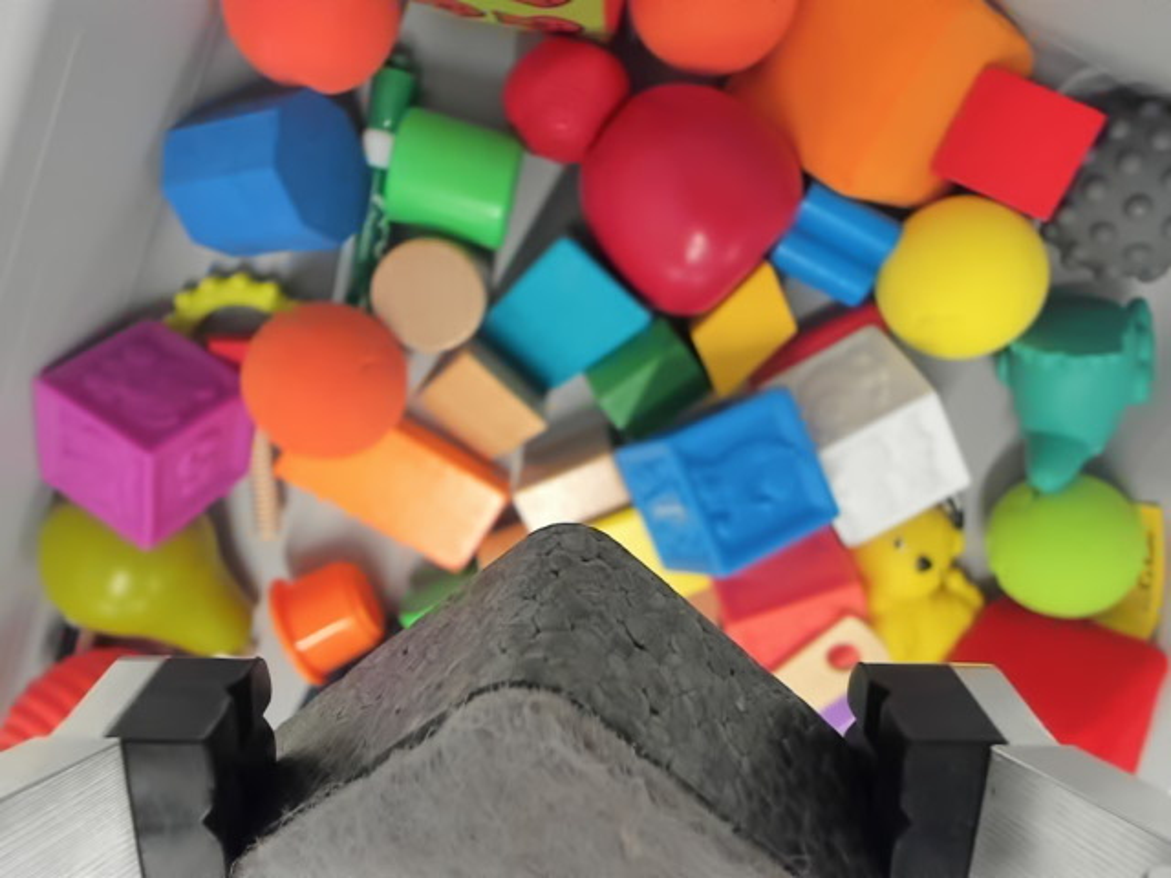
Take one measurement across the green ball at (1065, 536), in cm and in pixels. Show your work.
Physical size ≈ 5.3 cm
Endpoints: (1061, 491), (1073, 616)
Size in pixels = √((1073 − 1061)² + (616 − 491)²) = 126 px
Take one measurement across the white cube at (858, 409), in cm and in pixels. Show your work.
Physical size ≈ 7.7 cm
Endpoints: (825, 346), (914, 514)
Size in pixels = √((914 − 825)² + (514 − 346)²) = 190 px
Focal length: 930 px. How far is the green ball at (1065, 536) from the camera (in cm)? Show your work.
Depth = focal length × physical size ÷ size in pixels = 930 × 5.3 ÷ 126 = 39.1 cm
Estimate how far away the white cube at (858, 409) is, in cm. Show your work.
Depth = focal length × physical size ÷ size in pixels = 930 × 7.7 ÷ 190 = 37.7 cm
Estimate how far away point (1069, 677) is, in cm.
38.4
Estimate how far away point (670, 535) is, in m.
0.36
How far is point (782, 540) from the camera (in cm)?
33.3
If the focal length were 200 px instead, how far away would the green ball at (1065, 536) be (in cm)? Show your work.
Depth = focal length × physical size ÷ size in pixels = 200 × 5.3 ÷ 126 = 8.4 cm
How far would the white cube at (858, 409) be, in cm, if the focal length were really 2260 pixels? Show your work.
Depth = focal length × physical size ÷ size in pixels = 2260 × 7.7 ÷ 190 = 91.6 cm
